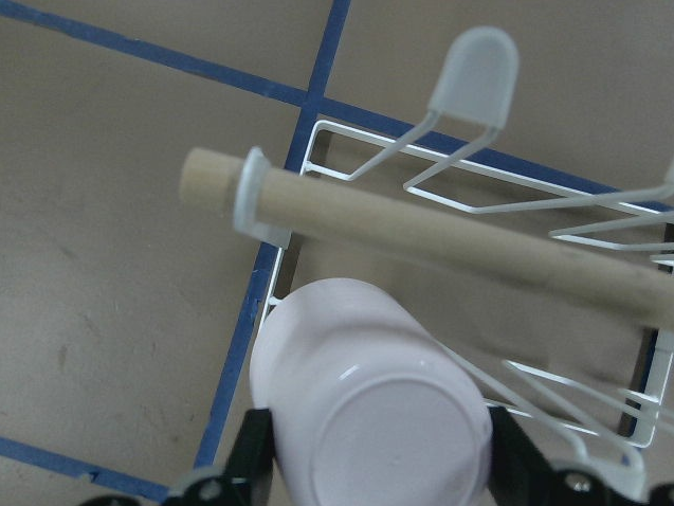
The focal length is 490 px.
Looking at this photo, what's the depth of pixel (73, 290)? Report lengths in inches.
About 11.0 in.
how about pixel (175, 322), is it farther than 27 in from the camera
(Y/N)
N.
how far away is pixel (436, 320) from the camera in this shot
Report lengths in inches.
About 11.1 in.
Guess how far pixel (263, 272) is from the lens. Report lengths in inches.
About 11.1 in.
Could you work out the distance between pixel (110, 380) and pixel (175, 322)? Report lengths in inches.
About 1.9 in.
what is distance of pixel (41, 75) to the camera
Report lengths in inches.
About 11.1 in.
